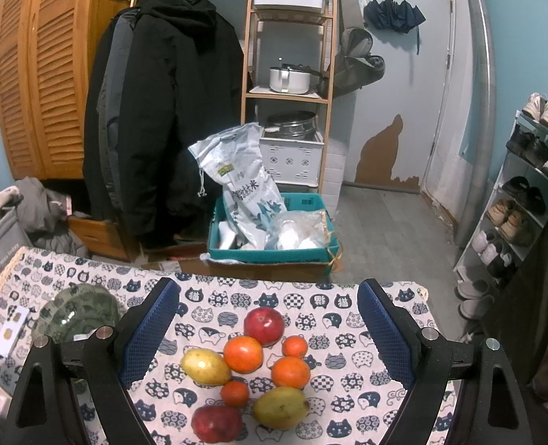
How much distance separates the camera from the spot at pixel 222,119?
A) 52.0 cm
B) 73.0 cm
B)
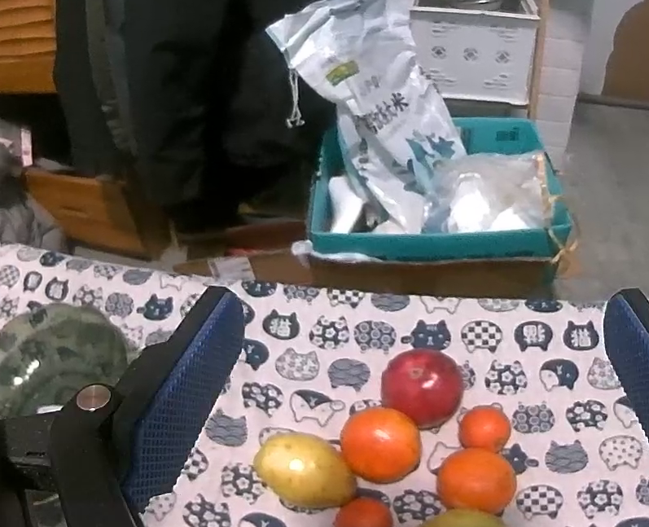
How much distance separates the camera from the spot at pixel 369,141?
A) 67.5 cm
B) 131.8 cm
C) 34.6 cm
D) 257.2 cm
A)
